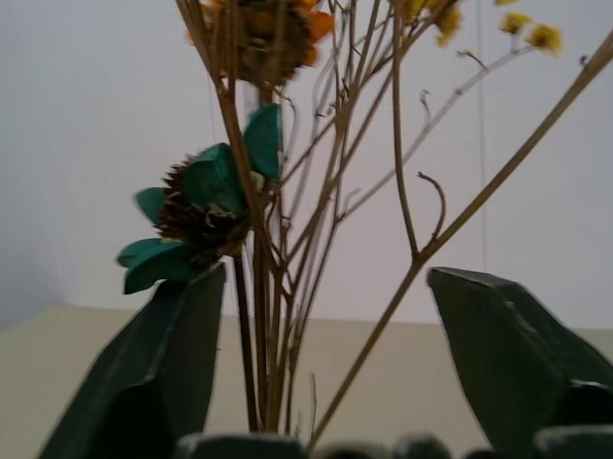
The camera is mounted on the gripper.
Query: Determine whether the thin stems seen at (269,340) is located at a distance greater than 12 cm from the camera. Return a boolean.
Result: True
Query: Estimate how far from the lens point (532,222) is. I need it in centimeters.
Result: 53.6
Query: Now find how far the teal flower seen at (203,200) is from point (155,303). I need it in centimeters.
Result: 2.5
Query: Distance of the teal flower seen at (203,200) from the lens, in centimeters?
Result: 9.0
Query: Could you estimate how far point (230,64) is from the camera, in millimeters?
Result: 103
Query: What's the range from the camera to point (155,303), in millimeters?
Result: 77
